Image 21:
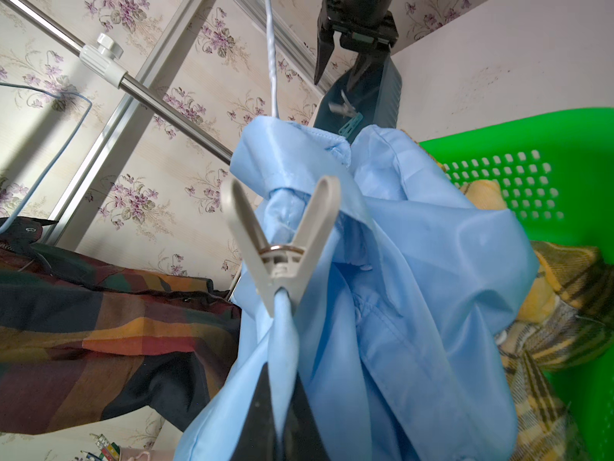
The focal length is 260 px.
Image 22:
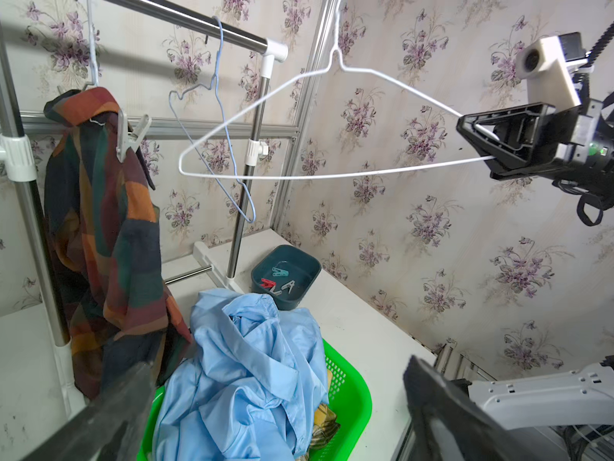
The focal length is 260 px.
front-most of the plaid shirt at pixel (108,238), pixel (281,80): The plaid shirt at pixel (108,238)
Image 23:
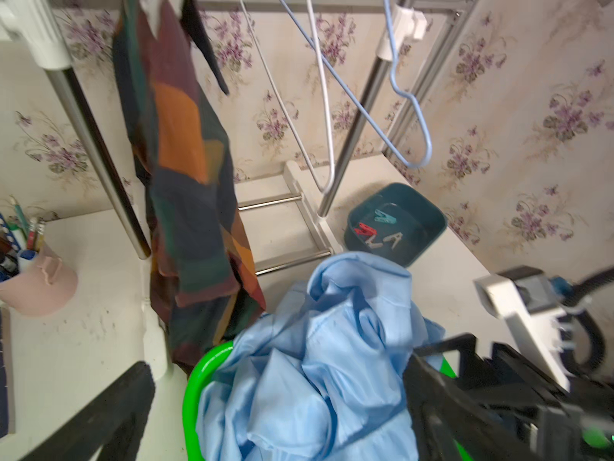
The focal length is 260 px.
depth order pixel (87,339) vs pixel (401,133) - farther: Pixel (401,133)
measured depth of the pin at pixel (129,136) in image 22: 280 millimeters
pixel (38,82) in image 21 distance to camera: 450 millimeters
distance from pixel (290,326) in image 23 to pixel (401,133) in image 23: 737 millimeters
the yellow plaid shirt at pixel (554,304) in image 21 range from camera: 190 millimeters
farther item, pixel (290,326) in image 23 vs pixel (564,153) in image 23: Pixel (564,153) in image 23
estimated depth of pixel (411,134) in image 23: 855 millimeters
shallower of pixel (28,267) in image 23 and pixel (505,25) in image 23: Pixel (28,267) in image 23
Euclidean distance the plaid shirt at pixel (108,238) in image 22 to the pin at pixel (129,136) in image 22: 124 millimeters
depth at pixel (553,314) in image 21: 189 millimeters
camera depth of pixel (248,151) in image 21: 133 millimeters
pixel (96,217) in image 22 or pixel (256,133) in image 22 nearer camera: Pixel (96,217) in image 22
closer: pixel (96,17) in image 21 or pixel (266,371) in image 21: Pixel (266,371) in image 21
